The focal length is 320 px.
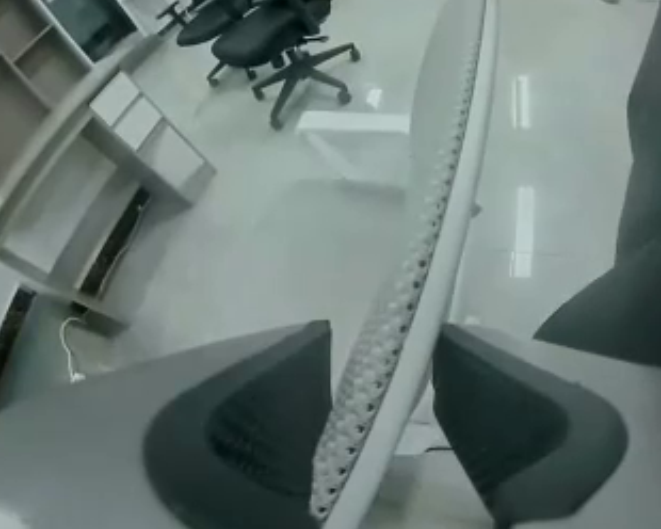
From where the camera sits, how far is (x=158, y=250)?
5.099ft

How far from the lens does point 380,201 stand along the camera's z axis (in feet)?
3.79

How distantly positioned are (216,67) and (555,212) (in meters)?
2.35

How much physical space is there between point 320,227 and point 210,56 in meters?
2.34

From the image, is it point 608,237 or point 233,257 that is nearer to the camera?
point 608,237

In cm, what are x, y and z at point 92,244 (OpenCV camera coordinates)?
(-106.5, -3.5, 132.6)

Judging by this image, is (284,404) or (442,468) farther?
(442,468)

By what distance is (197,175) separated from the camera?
156.2cm

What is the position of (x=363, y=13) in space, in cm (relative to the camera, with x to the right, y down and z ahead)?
(18.8, -173.9, 179.0)

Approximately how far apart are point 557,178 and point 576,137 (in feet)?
0.70

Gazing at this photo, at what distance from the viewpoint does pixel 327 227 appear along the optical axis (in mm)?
1211

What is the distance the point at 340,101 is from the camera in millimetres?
1463

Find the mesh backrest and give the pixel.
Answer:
[431,186]

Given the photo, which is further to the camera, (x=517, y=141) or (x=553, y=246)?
(x=517, y=141)

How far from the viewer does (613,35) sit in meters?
0.94

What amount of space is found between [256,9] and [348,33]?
0.66 meters

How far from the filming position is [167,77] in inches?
103.11

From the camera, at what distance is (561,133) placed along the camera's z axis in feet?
3.06
